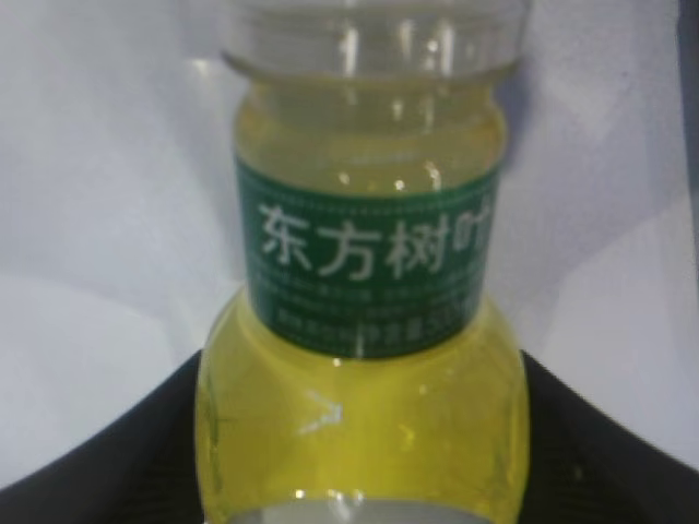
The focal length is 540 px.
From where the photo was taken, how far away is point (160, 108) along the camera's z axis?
0.108 meters

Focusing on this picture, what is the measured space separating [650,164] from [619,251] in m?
0.023

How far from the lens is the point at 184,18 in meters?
0.099

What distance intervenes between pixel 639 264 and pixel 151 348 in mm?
128

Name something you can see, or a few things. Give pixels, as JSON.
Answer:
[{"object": "bottle", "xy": [360, 405]}]

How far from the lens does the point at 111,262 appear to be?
129 mm

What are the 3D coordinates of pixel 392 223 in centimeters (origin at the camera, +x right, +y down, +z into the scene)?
(0.5, -0.3, 6.7)

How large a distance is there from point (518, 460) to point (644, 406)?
87mm

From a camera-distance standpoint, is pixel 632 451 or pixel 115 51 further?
pixel 115 51

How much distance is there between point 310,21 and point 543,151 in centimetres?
5.6

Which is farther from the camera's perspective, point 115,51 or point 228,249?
point 228,249

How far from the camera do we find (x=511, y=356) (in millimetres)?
111

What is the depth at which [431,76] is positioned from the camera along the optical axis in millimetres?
101

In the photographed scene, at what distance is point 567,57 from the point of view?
10.5 cm

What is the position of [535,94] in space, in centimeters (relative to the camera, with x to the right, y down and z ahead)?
(3.7, -3.0, 10.9)

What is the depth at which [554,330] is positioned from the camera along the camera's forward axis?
146 mm

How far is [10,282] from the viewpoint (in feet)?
0.432

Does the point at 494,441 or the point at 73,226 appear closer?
the point at 494,441
